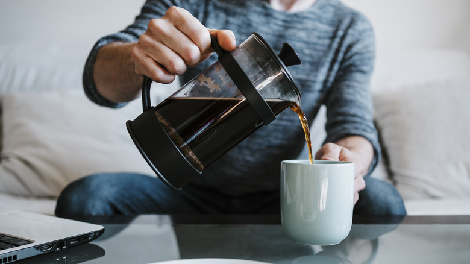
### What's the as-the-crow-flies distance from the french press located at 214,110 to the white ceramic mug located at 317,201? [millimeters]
166 mm

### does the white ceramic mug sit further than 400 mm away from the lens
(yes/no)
yes

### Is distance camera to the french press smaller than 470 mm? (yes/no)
no

